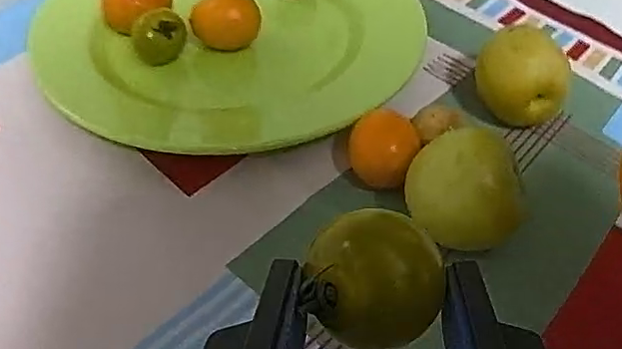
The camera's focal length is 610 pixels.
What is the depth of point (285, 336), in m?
0.096
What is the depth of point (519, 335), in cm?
9.4
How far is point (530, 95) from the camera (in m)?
0.289
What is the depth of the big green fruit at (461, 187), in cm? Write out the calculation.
Real span ~ 4.8 cm
Endpoints: (445, 134), (482, 250)
Apparent span = sqrt((482 - 445)**2 + (250 - 134)**2) = 122 px
Depth = focal length * real span / apparent span = 610 * 4.8 / 122 = 24.0 cm
